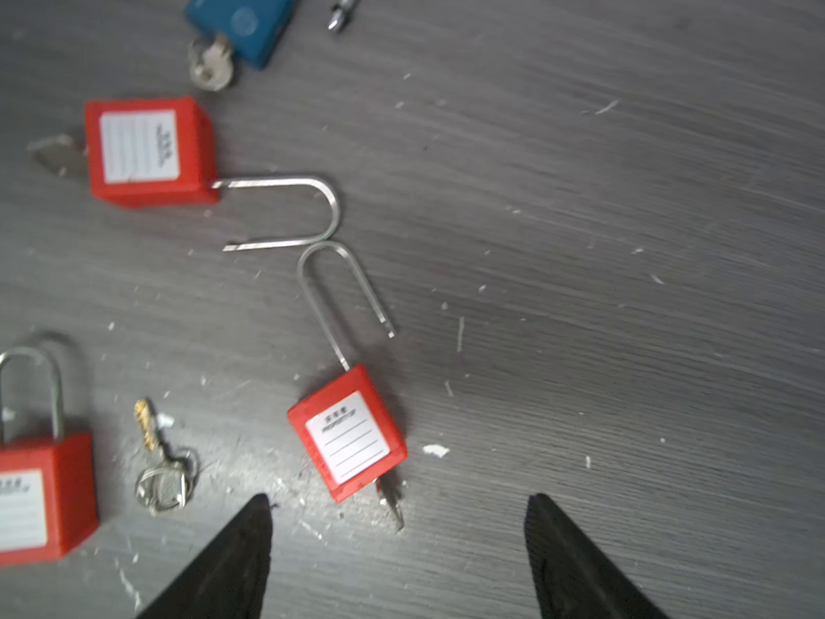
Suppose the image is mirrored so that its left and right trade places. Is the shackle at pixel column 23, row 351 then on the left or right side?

right

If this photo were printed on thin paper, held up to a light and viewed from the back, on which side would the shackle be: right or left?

right

